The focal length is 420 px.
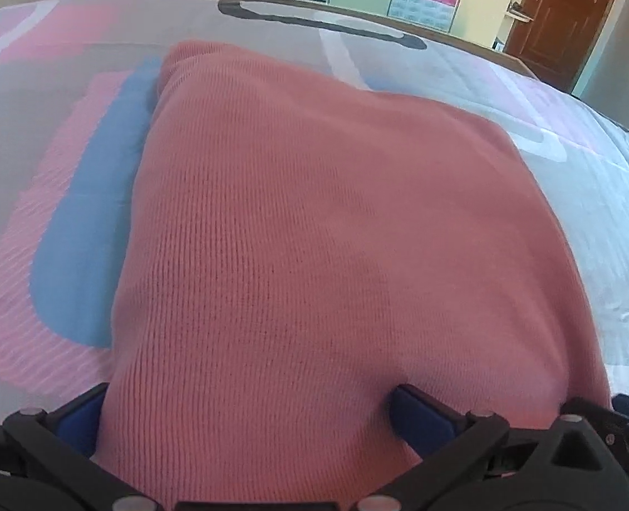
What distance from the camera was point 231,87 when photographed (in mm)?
230

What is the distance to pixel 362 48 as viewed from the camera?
44.5 centimetres

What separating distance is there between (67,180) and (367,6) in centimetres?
240.2

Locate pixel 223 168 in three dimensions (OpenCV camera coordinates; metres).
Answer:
(-0.041, -0.040, 0.186)

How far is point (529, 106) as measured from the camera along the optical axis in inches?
19.13

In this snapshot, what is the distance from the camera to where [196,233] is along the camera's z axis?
16.0 centimetres

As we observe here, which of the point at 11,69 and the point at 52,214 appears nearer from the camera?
the point at 52,214

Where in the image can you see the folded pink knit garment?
(323,225)

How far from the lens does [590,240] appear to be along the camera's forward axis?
338 millimetres

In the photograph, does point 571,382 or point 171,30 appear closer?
point 571,382

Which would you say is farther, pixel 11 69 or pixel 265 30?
pixel 265 30

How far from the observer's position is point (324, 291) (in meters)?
0.17

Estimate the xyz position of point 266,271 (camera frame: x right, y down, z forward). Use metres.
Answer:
(-0.018, 0.006, 0.161)

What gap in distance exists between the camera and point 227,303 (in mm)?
148

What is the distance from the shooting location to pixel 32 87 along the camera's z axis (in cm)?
29.0

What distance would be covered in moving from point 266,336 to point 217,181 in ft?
0.25

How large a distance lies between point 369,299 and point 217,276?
0.06 meters
